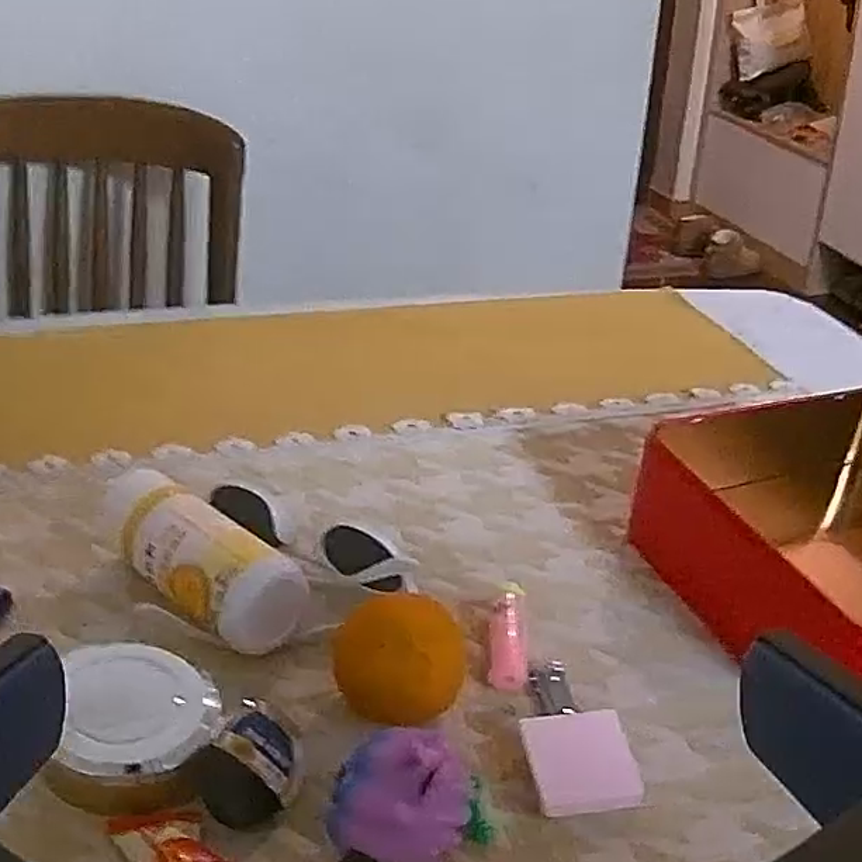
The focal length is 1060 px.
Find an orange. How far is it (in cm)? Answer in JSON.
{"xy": [395, 657], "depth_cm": 38.6}
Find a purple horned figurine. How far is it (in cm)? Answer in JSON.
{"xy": [402, 803], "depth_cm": 32.2}
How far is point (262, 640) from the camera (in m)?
0.426
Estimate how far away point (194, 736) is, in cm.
36.3
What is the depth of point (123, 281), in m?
1.312
